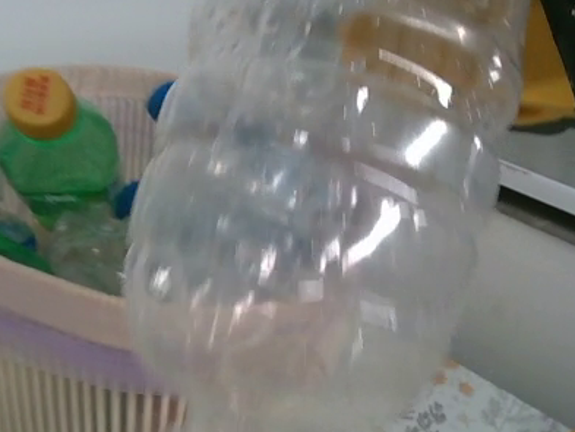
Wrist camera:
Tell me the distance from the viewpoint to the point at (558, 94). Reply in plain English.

The depth is 14.7cm.

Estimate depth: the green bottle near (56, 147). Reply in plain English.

It's 29.4cm away.

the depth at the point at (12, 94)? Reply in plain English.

Looks like 26.3cm.

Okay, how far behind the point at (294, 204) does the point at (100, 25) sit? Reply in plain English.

It's 46.9cm farther away.

